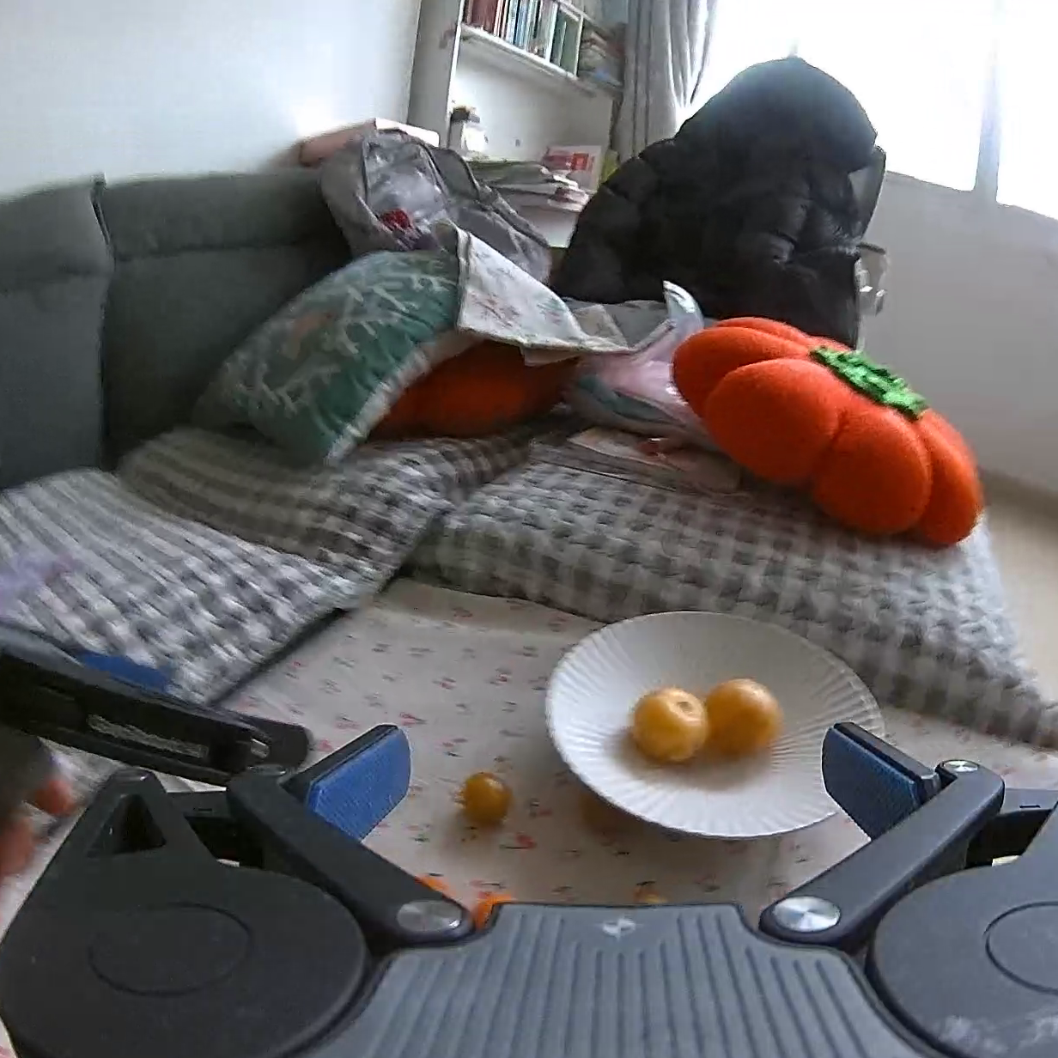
To reach the white ribbed plate at (x=771, y=793), the green patterned pillow at (x=322, y=371) would have to move horizontally in the image, toward the right.
The big yellow fruit at (x=665, y=720) is placed, relative to the green patterned pillow at (x=322, y=371), to the right in this shot.
Toward the green patterned pillow at (x=322, y=371), the big yellow fruit at (x=665, y=720) must move in the image in this vertical direction: up.
Sliding the white ribbed plate at (x=771, y=793) over to the green patterned pillow at (x=322, y=371) would move it in the image in this vertical direction: up.
toward the green patterned pillow at (x=322, y=371), the camera-relative depth direction for the white ribbed plate at (x=771, y=793): farther
Distance to the camera of the big yellow fruit at (x=665, y=720), compared with the green patterned pillow at (x=322, y=371): closer.
